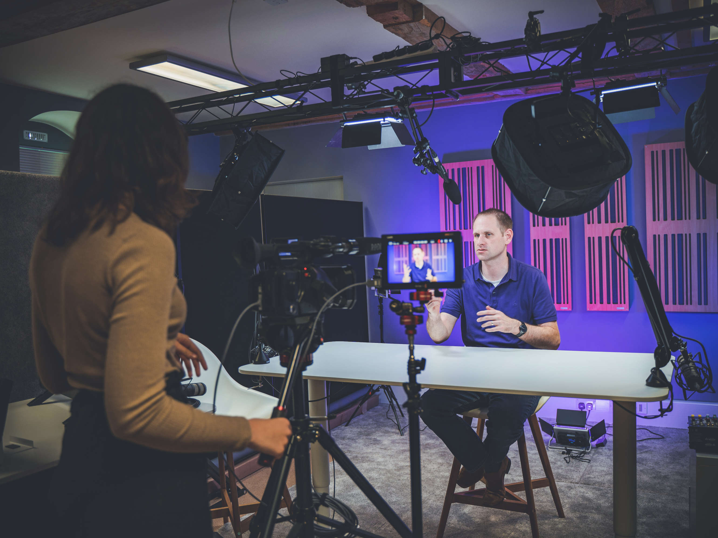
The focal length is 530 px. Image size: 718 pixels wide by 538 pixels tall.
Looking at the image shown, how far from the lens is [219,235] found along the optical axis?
3.31m

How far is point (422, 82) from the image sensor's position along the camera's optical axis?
169 inches

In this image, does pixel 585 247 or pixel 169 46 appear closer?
pixel 169 46

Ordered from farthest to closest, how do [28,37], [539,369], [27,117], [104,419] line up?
1. [27,117]
2. [28,37]
3. [539,369]
4. [104,419]

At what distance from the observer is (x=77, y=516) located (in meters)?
0.92

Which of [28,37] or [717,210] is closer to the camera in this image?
[28,37]

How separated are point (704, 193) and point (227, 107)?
3932mm

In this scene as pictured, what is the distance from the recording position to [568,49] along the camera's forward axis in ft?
11.8

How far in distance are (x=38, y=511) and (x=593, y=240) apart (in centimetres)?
390

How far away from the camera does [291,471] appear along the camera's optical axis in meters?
3.28

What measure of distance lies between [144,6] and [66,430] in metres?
2.09

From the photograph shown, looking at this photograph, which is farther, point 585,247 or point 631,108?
point 585,247

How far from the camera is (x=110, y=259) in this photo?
2.63 ft

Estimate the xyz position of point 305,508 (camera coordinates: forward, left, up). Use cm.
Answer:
(130, 13, -59)

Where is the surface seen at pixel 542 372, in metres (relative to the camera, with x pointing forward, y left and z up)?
(2.09, -0.71, -0.40)

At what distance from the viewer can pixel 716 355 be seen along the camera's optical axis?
152 inches

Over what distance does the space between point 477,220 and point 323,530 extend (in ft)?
6.28

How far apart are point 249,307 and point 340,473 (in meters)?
2.18

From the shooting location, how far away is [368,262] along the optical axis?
5.08 meters

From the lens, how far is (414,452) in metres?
1.36

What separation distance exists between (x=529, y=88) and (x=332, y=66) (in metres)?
2.11

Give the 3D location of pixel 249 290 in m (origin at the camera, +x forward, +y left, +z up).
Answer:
(1.33, 0.28, -0.05)

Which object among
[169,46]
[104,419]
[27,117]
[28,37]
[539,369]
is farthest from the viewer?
[27,117]
